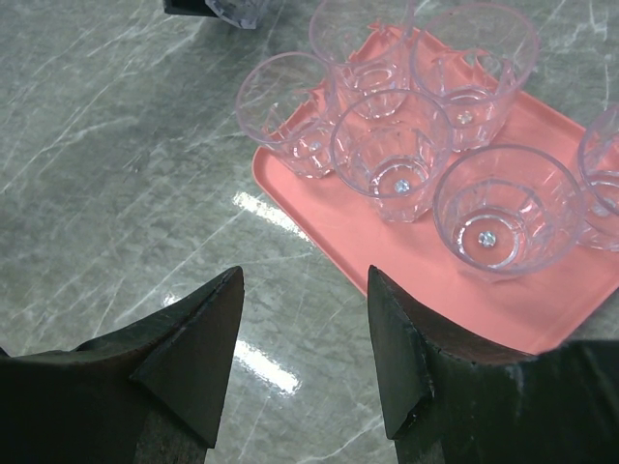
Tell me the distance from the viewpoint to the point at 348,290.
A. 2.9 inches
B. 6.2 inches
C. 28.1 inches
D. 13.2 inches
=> D
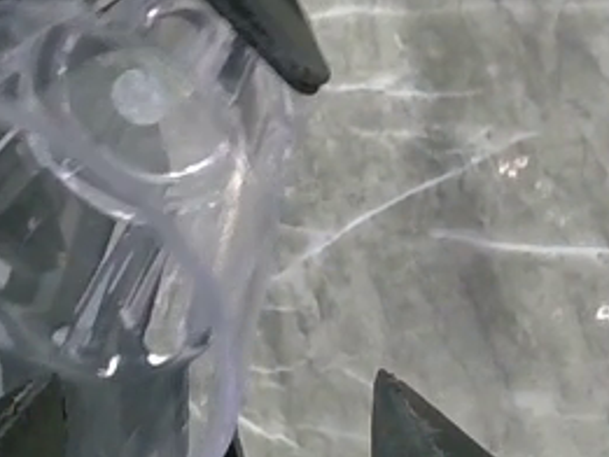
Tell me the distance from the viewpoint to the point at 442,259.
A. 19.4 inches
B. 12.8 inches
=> B
